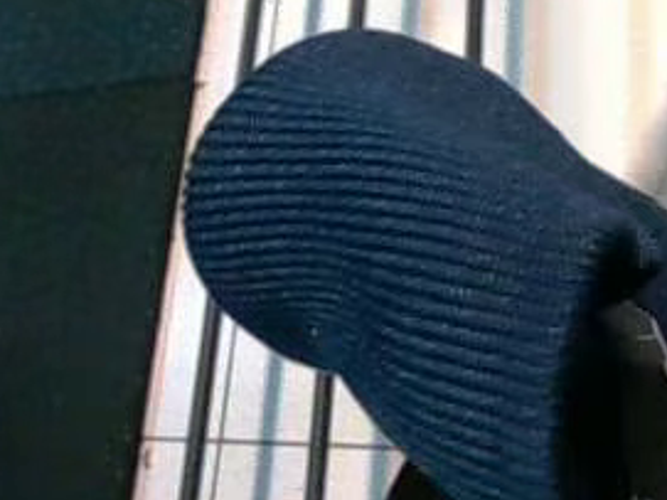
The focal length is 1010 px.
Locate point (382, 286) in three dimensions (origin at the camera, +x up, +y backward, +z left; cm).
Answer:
(-0.3, -7.7, -0.4)

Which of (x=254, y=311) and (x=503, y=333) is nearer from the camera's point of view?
(x=503, y=333)

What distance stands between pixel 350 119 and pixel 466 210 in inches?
0.60

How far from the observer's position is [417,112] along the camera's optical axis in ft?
0.281

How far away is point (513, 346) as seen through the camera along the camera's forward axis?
0.228 feet

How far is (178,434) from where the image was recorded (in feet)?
3.203

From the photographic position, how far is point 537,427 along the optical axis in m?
0.068

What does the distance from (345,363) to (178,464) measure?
91.6 centimetres

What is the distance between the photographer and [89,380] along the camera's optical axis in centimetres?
102.9

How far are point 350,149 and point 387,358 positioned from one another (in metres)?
0.018

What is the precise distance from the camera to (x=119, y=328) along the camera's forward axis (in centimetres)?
102.8

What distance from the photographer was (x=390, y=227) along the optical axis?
0.077m

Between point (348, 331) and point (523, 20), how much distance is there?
88.9 cm

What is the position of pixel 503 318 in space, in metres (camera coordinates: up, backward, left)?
(-0.005, -0.070, -0.012)

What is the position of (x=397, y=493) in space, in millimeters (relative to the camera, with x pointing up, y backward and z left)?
(-19, -81, -5)

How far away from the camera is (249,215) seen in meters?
0.089

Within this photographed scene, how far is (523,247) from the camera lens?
72mm
